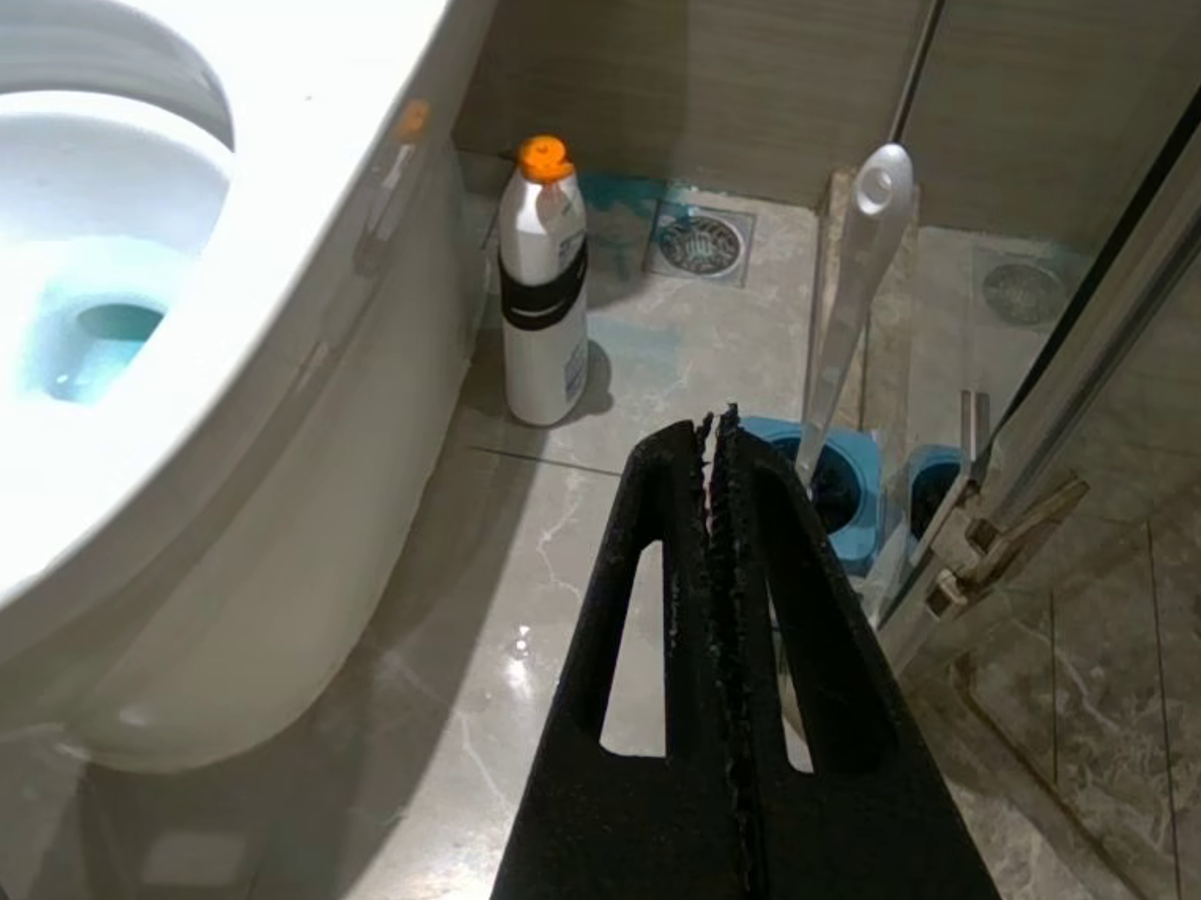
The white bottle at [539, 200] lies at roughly 68.5 cm from the camera.
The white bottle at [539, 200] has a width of 6.1 cm.
